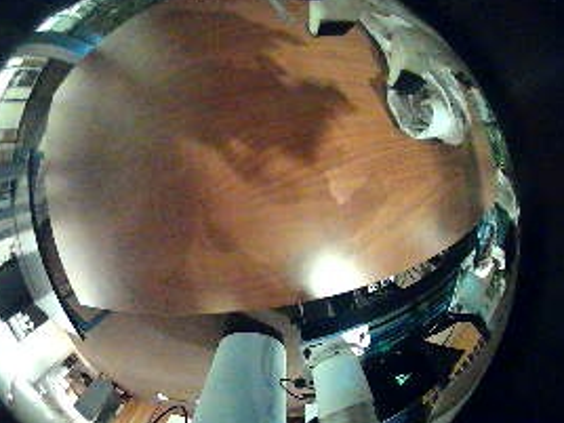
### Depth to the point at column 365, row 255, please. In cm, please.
15.8 centimetres

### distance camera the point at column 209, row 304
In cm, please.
14.6 centimetres

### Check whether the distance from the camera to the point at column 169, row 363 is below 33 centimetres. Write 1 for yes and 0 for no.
0

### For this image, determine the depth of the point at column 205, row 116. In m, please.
0.127 metres

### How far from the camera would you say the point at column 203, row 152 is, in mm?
131 millimetres

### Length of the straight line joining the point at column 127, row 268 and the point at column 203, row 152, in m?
0.179 metres

